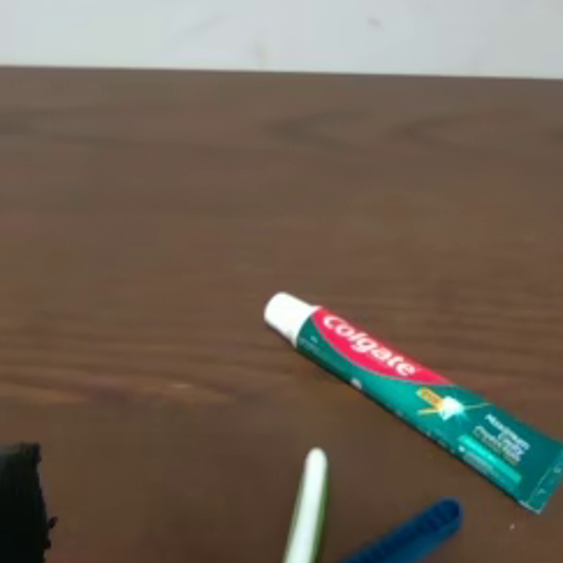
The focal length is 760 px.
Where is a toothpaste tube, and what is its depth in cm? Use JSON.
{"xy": [480, 432], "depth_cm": 29.1}
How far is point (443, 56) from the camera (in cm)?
60.3
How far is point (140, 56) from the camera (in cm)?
59.0
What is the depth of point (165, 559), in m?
0.26
